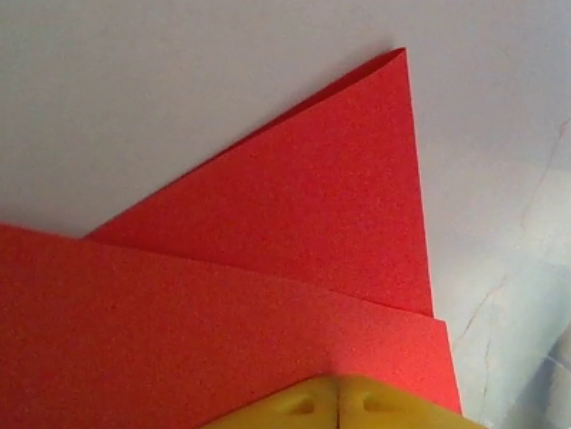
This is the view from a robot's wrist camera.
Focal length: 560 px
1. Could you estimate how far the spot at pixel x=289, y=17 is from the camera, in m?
0.067 meters.
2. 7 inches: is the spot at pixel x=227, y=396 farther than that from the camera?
No.
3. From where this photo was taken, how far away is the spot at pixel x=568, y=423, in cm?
26.4 centimeters.
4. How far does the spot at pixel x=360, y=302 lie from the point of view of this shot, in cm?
9.2 centimeters.
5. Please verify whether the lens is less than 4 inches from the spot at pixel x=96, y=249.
Yes.
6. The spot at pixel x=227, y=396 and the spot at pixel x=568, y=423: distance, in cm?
24.8 centimeters.
